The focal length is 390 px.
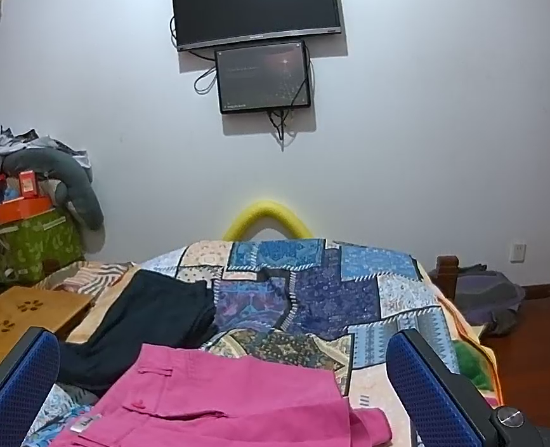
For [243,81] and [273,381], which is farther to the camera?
[243,81]

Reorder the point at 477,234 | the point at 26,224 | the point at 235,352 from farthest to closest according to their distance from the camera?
the point at 477,234, the point at 26,224, the point at 235,352

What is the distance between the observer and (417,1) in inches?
58.24

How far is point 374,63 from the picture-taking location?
1.586 meters

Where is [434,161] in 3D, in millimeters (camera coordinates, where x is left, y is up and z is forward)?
(-730, 275, 1666)

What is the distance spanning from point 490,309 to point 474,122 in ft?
2.673

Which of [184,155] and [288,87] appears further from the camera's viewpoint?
[184,155]

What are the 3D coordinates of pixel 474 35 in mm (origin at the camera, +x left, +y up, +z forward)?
(-938, 838, 1483)

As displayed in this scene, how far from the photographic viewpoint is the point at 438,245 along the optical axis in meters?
1.765

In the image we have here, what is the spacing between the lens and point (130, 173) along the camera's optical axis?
1.850m

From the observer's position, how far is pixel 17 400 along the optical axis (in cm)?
7.8

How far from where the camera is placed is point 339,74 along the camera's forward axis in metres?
1.618

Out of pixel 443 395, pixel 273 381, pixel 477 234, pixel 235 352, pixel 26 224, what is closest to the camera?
pixel 443 395

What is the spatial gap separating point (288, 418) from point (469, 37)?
5.735ft

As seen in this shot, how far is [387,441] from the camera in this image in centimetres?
40.1

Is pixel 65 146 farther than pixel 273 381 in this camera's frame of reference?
Yes

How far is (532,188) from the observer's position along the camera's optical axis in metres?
1.631

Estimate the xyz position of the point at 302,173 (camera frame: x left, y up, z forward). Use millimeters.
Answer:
(-127, 222, 1753)

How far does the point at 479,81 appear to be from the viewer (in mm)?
1540

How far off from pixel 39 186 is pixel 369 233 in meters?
1.586

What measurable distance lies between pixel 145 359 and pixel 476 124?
1.671 meters

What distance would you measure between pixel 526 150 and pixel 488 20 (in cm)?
62.8

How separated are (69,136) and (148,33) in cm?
69.0
